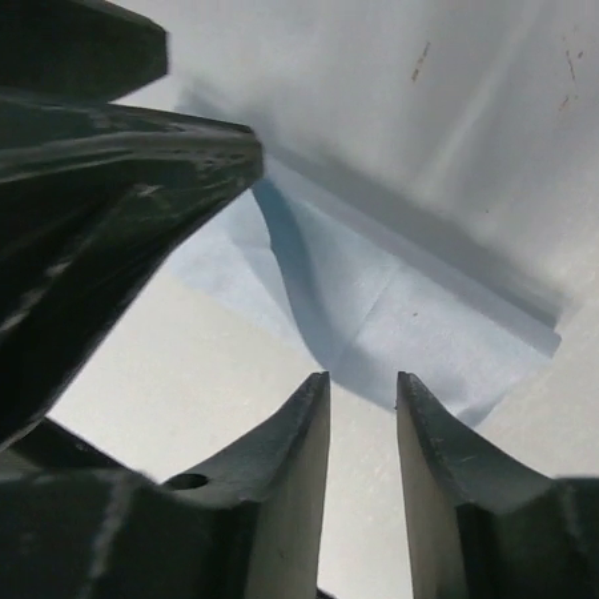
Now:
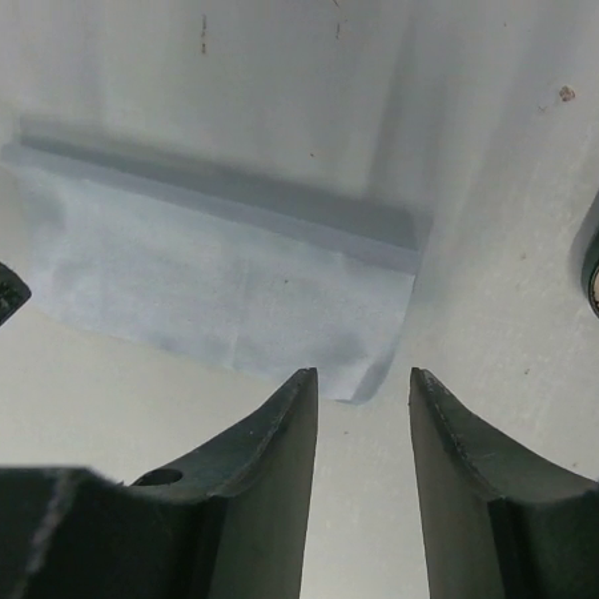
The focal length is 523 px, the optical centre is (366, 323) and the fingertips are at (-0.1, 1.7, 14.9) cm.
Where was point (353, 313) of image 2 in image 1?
[469, 361]
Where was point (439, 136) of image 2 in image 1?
out of view
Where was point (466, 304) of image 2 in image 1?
[580, 386]
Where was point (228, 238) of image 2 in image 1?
[369, 259]
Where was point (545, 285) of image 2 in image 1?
out of view
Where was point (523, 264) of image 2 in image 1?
out of view
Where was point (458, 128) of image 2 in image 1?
out of view
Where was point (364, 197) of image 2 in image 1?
[521, 266]
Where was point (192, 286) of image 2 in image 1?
[317, 288]
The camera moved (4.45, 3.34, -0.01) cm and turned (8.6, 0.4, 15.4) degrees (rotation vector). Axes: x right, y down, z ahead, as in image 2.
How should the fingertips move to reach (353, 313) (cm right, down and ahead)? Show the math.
In image 1: (469, 361)
Lens distortion: small
With the camera's turn undone = (469, 361) rotated by (-8.6, -0.4, -15.4) degrees = (484, 411)
Parallax in x = 484 - 353 = 131 px
Pixels from centre = 484 - 366 = 118 px
Depth = (focal length · move right - pixels from centre · move ahead) / parallax = (523 · 4.45 - 118 · (-0.01)) / 131 = (2327.35 - (-1.18)) / 131 = 2328.53 / 131 = 17.8 cm
Right of the camera = (x - centre x) · depth / focal length = (353 - 366) · 17.8 / 523 = -0.4 cm
Down from the camera = (y - centre y) · depth / focal length = (313 - 323) · 17.8 / 523 = -0.3 cm
From the fingertips = (right, down, depth) - fingertips = (-0.4, -0.3, 17.8) - (-0.1, 1.7, 14.9) = (-0.3, -2.0, 2.9) cm
Between the fingers? no
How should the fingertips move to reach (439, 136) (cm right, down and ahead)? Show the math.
In image 1: out of view, so can't triangulate
Depth ≈ 15.2 cm
Right of the camera = (x - centre x) · depth / focal length = (439 - 366) · 15.2 / 523 = 2.1 cm
Down from the camera = (y - centre y) · depth / focal length = (136 - 323) · 15.2 / 523 = -5.4 cm
From the fingertips = (right, down, depth) - fingertips = (2.1, -5.4, 15.2) - (-0.1, 1.7, 14.9) = (2.2, -7.1, 0.3) cm
Between the fingers? no
